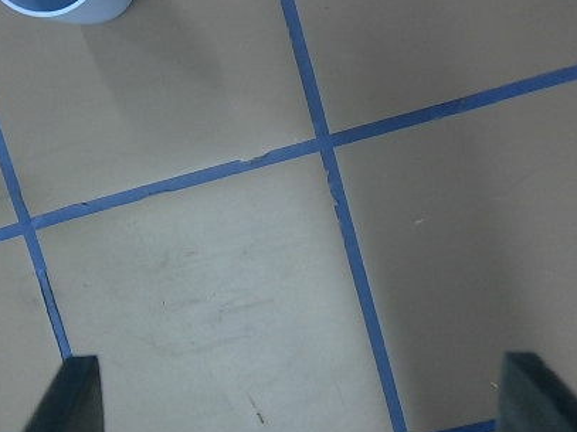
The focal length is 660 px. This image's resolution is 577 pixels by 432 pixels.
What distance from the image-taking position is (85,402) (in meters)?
0.127

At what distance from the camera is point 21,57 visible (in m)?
0.488

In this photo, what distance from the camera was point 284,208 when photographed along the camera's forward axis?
49.2 centimetres

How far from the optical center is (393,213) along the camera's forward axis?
48.8 centimetres

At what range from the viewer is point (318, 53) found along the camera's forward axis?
1.557 ft

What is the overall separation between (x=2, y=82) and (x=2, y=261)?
0.455ft

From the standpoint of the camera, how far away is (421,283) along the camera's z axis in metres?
0.495

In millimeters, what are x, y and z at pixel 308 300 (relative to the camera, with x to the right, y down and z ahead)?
(15, 64, 502)

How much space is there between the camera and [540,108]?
18.55 inches

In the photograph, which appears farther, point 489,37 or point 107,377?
point 107,377

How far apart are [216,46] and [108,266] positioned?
7.36 inches

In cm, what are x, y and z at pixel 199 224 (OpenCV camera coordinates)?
(-6.8, 0.6, 49.8)

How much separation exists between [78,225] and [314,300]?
0.189m

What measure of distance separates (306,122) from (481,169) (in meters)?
0.128

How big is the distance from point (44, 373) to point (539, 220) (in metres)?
0.395

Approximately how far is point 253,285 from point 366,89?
167mm

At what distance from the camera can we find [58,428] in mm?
112

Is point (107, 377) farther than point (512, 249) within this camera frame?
Yes

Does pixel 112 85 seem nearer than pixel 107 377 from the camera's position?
Yes

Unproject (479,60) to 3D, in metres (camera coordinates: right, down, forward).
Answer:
(0.133, -0.109, 0.469)

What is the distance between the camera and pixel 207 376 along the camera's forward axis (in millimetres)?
515
